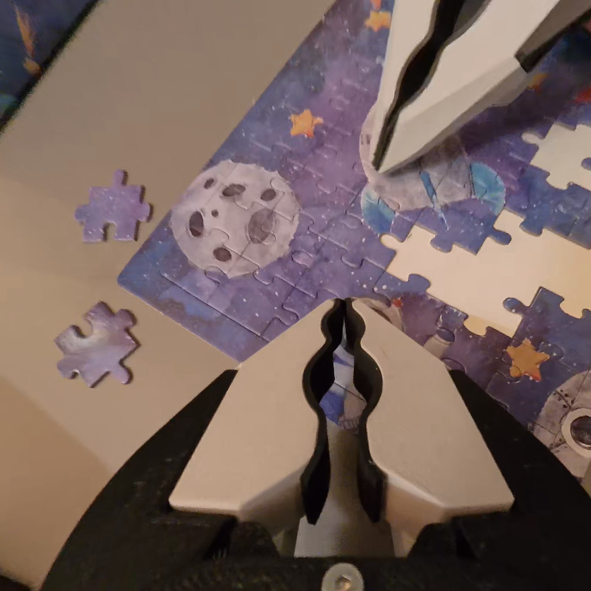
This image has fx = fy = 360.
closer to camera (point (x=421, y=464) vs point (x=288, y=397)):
Point (x=421, y=464).
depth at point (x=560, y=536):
4.9 centimetres.
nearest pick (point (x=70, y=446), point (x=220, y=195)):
Point (x=70, y=446).
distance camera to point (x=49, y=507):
15.5 centimetres.
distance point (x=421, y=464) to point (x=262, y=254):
12.9 centimetres.
